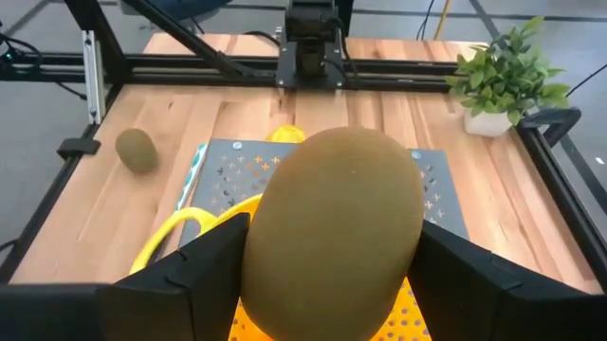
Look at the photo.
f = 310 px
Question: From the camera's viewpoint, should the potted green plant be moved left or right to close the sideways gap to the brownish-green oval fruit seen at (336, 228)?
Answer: left

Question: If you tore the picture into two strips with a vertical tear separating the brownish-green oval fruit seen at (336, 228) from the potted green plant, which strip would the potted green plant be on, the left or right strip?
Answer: right

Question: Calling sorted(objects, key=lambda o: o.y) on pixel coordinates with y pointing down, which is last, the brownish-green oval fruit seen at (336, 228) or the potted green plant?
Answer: the brownish-green oval fruit

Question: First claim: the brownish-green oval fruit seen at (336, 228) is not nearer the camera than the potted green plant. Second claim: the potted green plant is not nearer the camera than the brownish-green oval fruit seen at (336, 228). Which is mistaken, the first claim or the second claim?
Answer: the first claim

